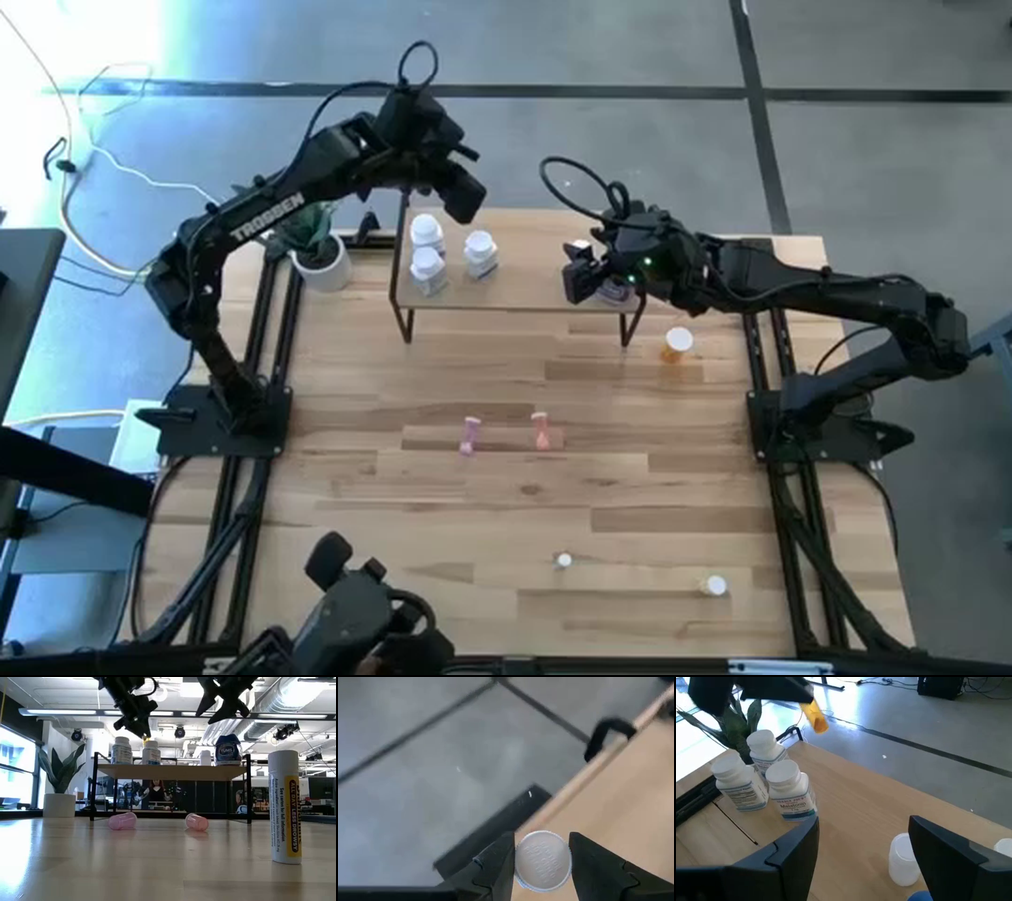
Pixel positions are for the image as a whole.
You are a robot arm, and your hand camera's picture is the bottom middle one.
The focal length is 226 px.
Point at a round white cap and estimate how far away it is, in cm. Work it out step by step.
Position in the image: (543, 859)
Edges: (543, 830), (543, 892)
Size in pixels = 892 − 830 = 62 px
Physical size ≈ 2.6 cm
Depth = focal length × physical size ÷ size in pixels = 226 × 2.6 ÷ 62 = 9.5 cm
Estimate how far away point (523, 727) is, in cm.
157.8
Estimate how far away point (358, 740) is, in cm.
154.8
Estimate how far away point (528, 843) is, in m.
0.10
